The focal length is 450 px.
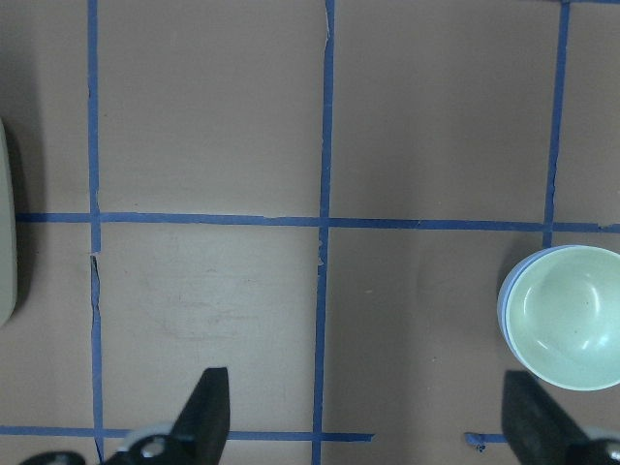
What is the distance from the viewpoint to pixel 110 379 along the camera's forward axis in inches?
19.46

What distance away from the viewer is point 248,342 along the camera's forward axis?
19.33 inches

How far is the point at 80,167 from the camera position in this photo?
1.548 ft

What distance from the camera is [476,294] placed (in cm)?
49.0

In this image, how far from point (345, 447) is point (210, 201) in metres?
0.311

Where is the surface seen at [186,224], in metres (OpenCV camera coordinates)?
(-0.134, -0.011, 0.478)

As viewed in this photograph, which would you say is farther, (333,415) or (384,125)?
(333,415)

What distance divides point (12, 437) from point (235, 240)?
1.109ft

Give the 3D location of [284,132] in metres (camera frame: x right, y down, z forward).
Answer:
(-0.029, -0.107, 0.470)

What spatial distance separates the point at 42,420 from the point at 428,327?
0.442 m

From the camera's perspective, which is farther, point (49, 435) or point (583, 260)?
point (49, 435)

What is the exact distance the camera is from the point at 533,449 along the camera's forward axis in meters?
0.123

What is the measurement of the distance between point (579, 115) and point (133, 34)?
0.472 m

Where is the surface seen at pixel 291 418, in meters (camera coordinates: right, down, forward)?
(-0.024, 0.205, 0.500)

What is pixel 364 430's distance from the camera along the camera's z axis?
503 mm

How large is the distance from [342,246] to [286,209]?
0.072 metres

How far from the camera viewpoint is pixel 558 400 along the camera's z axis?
0.505 meters

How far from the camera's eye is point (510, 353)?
0.498m

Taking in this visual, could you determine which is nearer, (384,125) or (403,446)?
(384,125)

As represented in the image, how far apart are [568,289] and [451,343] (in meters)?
0.134

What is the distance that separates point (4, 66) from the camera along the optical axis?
1.513 ft
